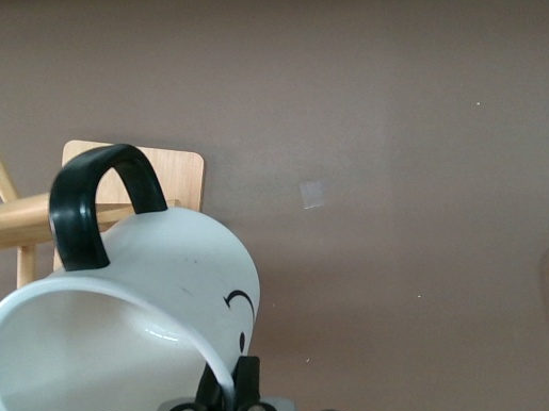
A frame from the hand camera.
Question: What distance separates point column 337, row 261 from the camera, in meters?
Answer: 0.474 meters.

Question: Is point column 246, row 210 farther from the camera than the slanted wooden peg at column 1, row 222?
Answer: Yes.

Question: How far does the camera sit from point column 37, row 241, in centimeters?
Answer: 23.4 centimeters.

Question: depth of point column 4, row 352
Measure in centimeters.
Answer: 14.5 centimeters.

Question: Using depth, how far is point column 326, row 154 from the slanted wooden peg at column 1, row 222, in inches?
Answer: 14.3 inches.

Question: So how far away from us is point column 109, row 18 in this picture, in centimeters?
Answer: 47.1 centimeters.

